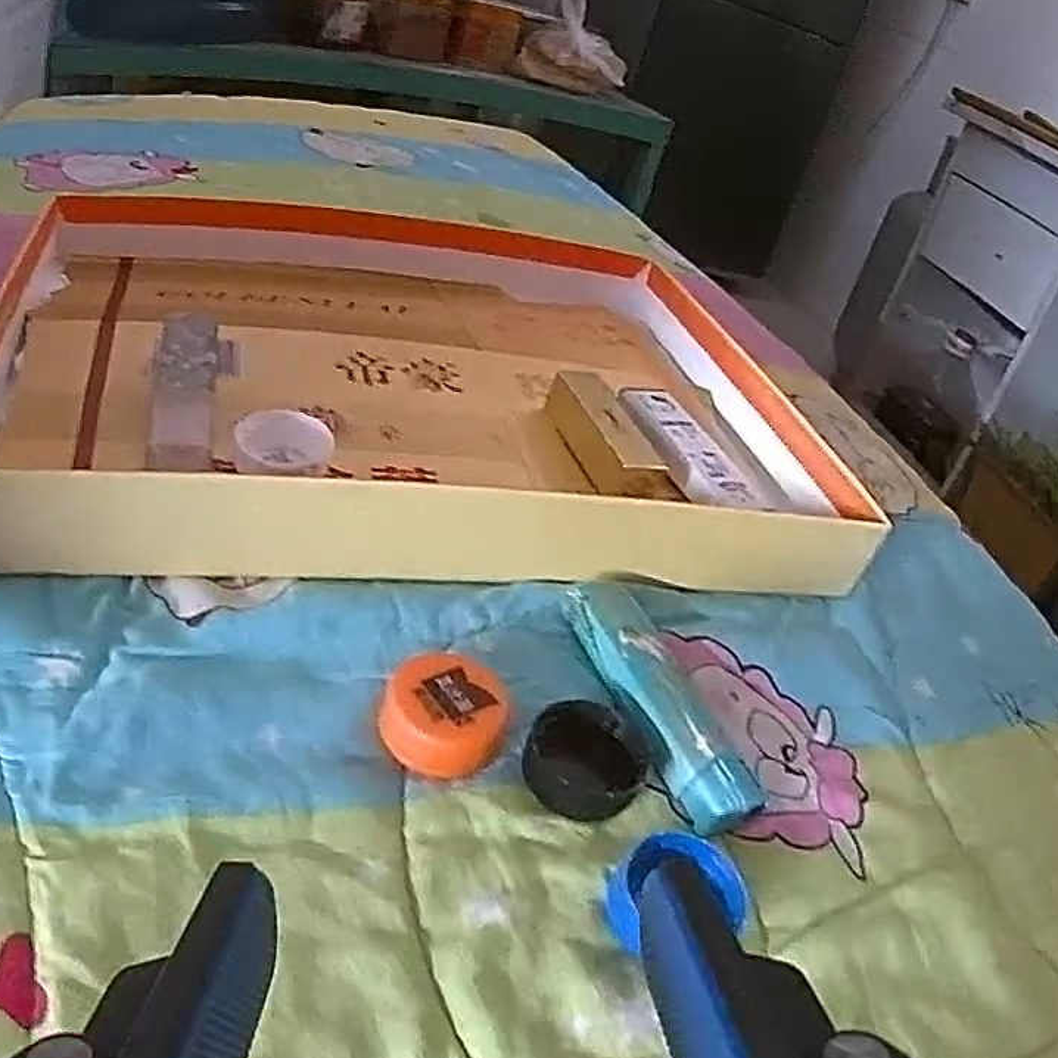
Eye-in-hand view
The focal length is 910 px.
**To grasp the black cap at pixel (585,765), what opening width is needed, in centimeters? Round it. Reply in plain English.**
Something like 3 centimeters.

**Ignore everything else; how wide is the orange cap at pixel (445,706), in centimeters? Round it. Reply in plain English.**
Close to 3 centimeters.

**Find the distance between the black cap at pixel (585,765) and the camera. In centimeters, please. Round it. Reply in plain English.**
21 centimeters.

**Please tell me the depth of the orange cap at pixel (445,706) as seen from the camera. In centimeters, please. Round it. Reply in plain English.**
It's about 21 centimeters away.

